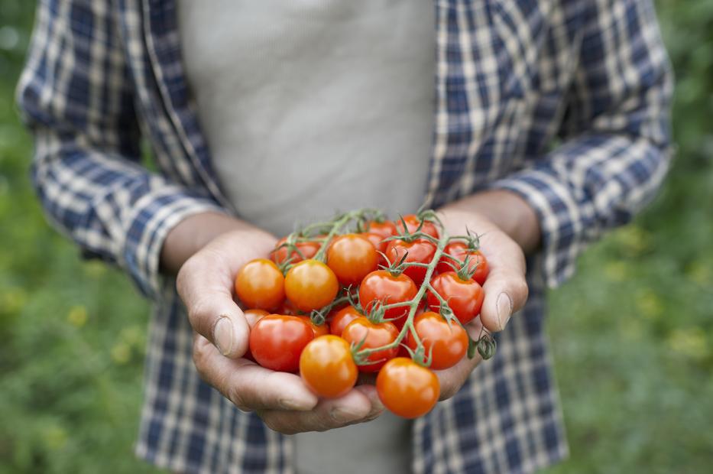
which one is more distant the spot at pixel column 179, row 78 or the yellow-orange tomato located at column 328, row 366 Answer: spot at pixel column 179, row 78
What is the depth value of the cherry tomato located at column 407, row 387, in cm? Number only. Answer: 45.5
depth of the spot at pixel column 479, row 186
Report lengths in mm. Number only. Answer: 593
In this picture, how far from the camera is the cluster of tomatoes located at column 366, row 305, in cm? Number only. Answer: 49.4
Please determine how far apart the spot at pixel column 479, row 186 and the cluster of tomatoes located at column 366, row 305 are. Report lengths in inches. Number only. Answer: 5.4
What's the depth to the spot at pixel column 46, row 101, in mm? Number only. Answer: 587
